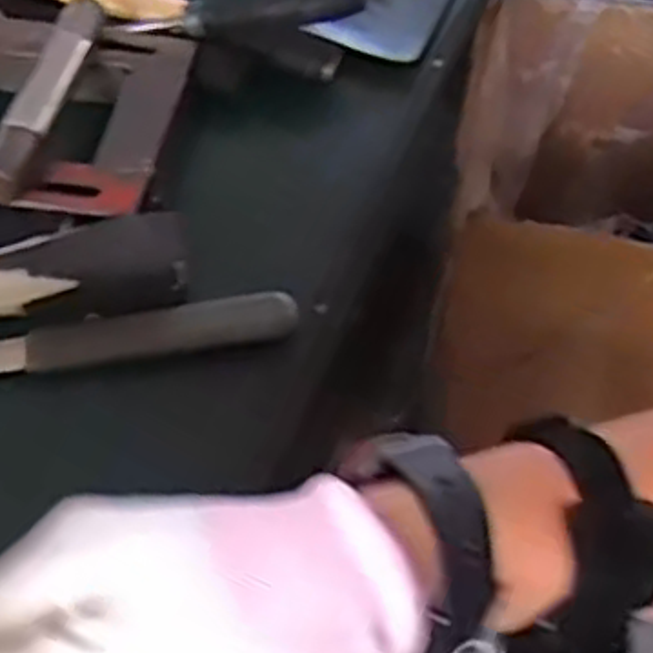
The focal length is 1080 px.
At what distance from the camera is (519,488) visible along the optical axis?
1.154 feet

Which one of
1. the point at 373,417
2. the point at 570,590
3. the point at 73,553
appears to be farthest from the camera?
the point at 373,417

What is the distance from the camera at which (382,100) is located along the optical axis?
2.107 feet

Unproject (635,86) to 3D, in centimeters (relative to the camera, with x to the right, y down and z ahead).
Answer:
(35.4, -27.4, 120.8)

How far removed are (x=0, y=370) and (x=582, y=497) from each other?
275 mm

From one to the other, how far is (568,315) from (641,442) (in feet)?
2.222

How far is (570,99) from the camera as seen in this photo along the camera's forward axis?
1230 mm

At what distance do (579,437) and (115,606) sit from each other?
162mm

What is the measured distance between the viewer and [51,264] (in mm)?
496

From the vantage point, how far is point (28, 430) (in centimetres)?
48.1

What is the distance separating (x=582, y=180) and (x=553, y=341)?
341mm

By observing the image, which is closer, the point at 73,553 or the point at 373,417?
the point at 73,553

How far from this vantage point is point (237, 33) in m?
0.599

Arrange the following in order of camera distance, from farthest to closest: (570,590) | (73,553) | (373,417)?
(373,417)
(570,590)
(73,553)

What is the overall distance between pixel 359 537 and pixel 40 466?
0.205m

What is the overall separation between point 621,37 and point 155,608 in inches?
39.74

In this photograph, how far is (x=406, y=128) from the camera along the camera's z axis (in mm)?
655

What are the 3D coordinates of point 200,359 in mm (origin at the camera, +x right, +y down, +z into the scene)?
(-58, 14, 510)

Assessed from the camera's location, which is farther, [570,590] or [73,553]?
[570,590]

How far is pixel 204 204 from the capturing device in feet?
2.198

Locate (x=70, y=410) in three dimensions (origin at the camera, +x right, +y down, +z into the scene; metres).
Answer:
(-0.112, 0.036, 0.489)

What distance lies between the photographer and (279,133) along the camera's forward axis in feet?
2.145
